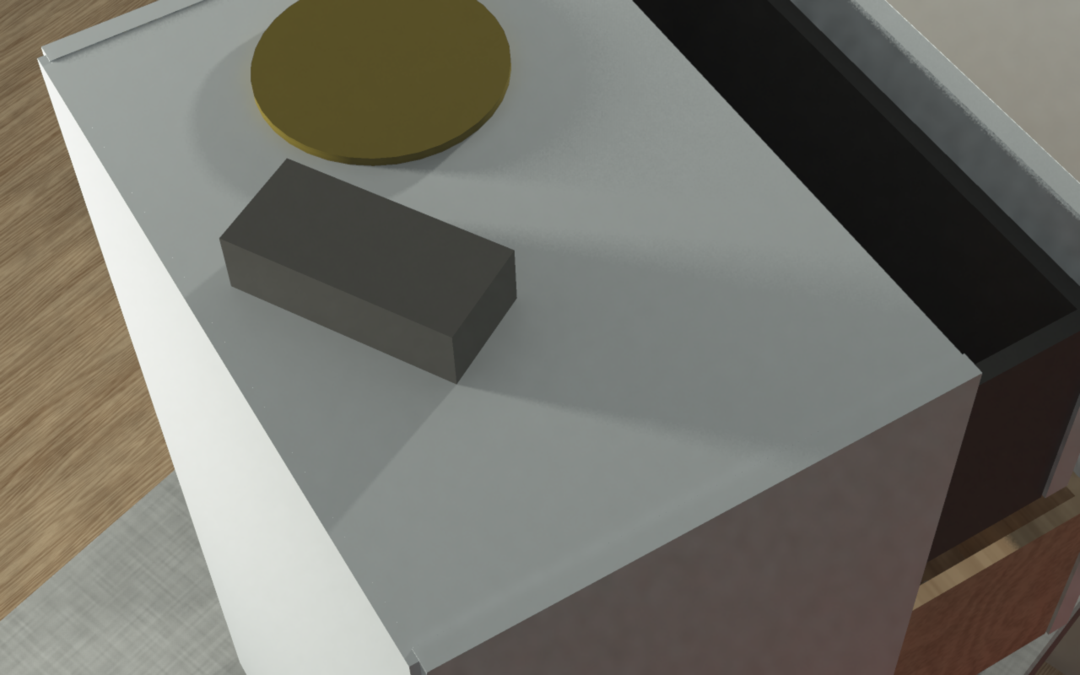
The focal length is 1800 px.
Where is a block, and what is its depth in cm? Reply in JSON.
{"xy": [370, 269], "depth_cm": 59.0}
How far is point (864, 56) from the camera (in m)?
0.728
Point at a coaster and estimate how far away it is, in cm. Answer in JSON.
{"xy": [380, 77], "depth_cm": 67.5}
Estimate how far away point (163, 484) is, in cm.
117.1
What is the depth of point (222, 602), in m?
1.015
